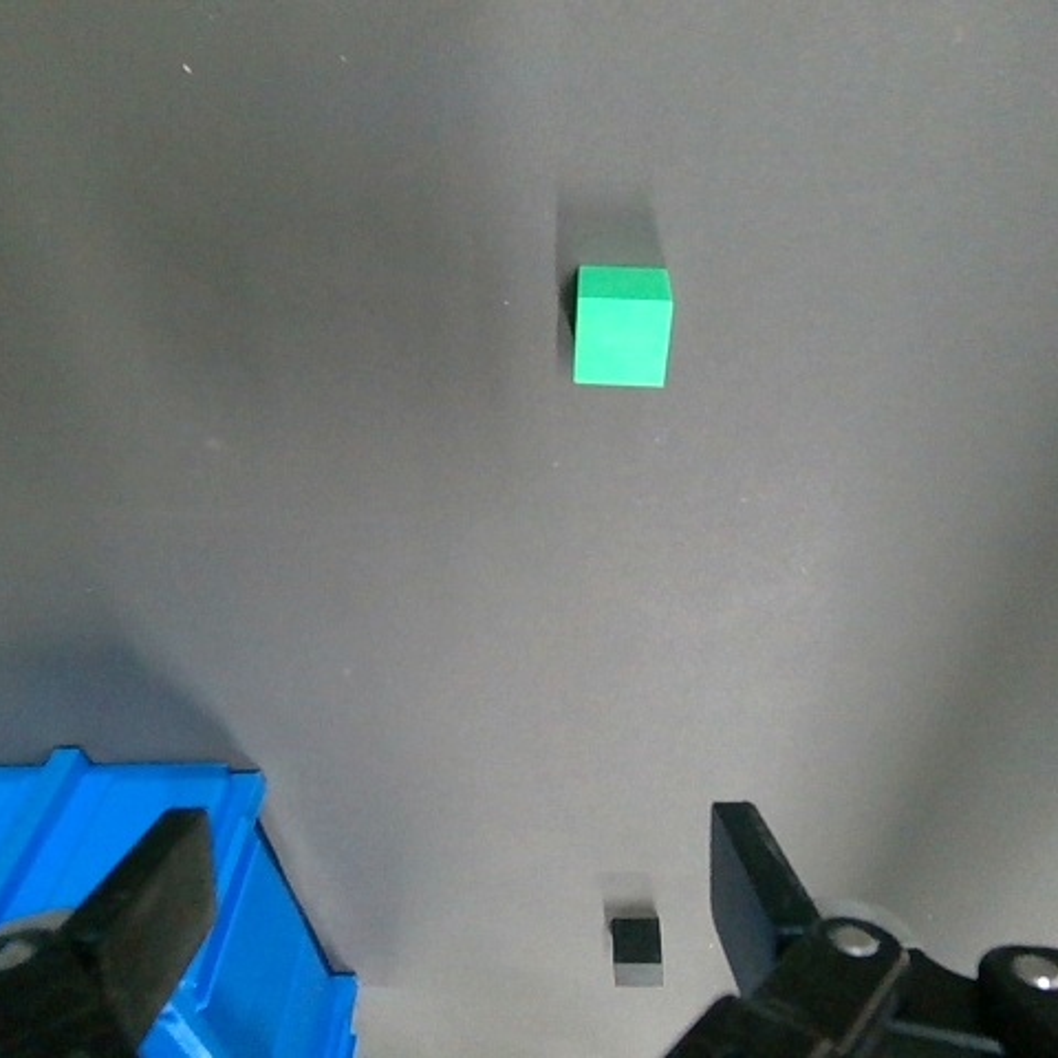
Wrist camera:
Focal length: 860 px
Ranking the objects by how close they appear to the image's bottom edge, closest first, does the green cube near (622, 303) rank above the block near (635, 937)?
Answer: no
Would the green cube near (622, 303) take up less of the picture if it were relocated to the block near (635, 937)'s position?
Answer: yes
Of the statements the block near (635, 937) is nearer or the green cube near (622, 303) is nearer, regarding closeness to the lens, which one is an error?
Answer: the block is nearer
